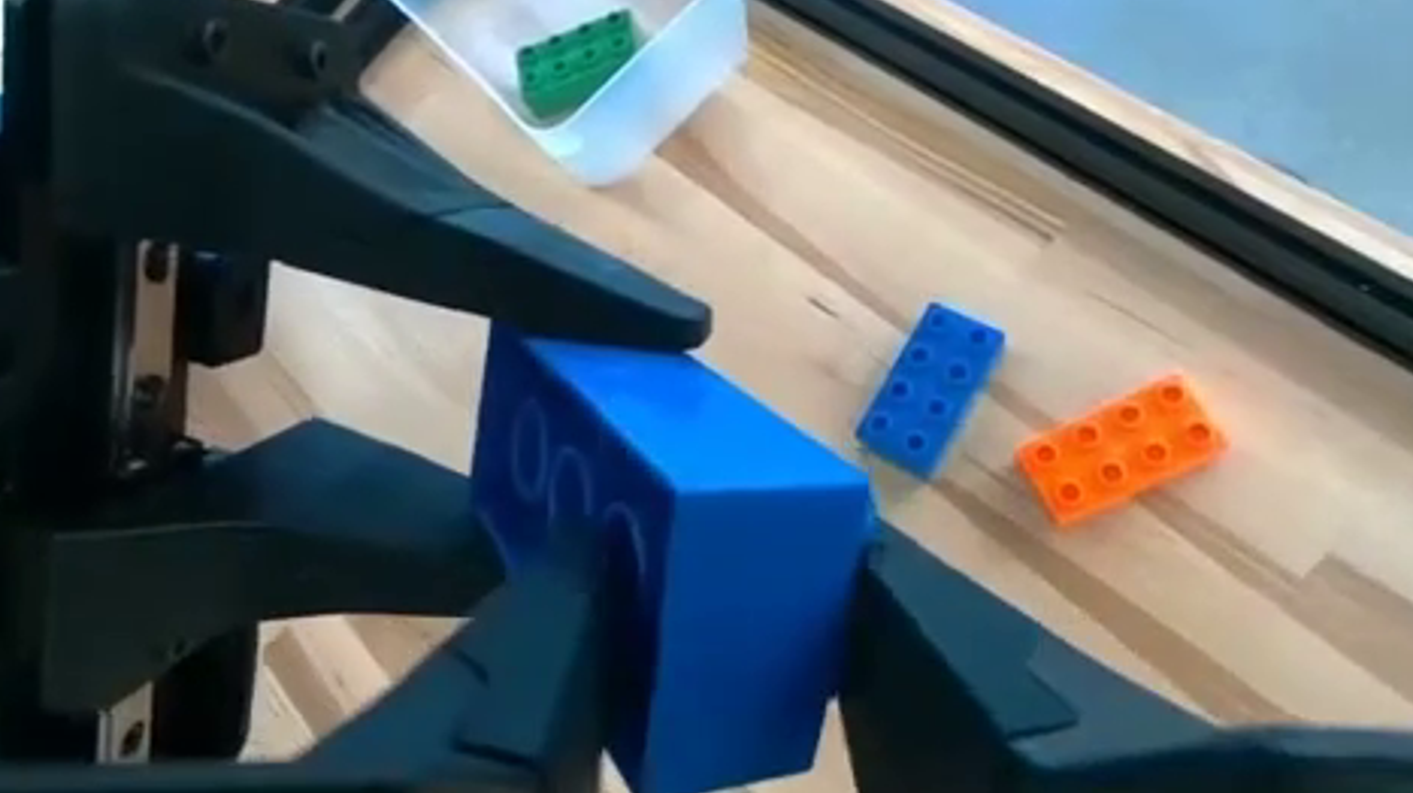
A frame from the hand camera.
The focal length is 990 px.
The orange-red block at (1117, 452), length end to end, in cm? -> approx. 6.5 cm
Compared to 5 cm, is the orange-red block at (1117, 452) wider? -> no
Can you estimate how wide the blue block at (948, 358) actually is, in cm? -> approx. 3.4 cm
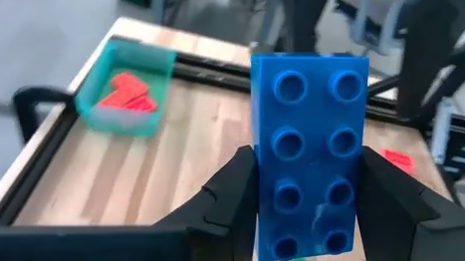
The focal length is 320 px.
Compared to 10 cm, is the teal tray wider? -> yes
